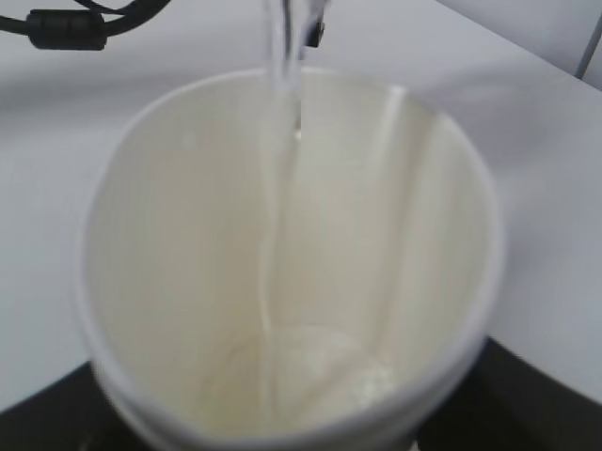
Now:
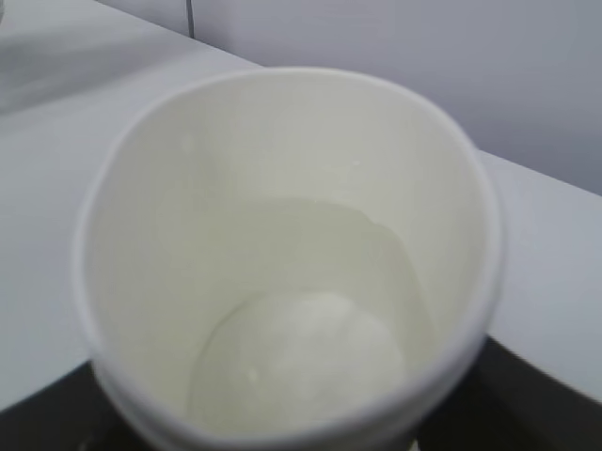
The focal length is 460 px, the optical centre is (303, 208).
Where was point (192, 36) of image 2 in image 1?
[579, 74]
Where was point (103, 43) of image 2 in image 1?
[482, 74]
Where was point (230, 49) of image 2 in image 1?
out of view
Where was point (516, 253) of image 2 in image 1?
out of view
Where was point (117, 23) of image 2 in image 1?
[485, 45]
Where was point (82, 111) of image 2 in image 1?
[494, 172]
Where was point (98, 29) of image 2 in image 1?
[468, 52]
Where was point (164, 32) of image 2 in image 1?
[544, 65]
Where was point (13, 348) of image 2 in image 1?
out of view
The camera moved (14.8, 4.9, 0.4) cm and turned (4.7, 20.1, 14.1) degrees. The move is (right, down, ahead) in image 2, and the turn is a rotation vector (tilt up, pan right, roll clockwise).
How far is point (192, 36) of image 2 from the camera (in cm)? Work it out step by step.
Match in image 1: (579, 74)
Lens distortion: small
With the camera's turn undone = (579, 74) rotated by (-4.7, -20.1, -14.1) degrees = (360, 91)
Parallax in x = 360 - 192 = 168 px
Pixels from centre = 360 - 303 = 57 px
Depth = (focal length * move right - pixels from centre * move ahead) / parallax = (460 * 14.8 - 57 * 0.4) / 168 = (6808 - 22.8) / 168 = 6785.2 / 168 = 40.4 cm
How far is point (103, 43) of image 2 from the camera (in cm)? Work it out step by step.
Match in image 1: (482, 74)
Lens distortion: small
With the camera's turn undone = (482, 74) rotated by (-4.7, -20.1, -14.1) degrees = (282, 103)
Parallax in x = 282 - 103 = 179 px
Pixels from centre = 282 - 303 = -21 px
Depth = (focal length * move right - pixels from centre * move ahead) / parallax = (460 * 14.8 - (-21) * 0.4) / 179 = (6808 - (-8.4)) / 179 = 6816.4 / 179 = 38.1 cm
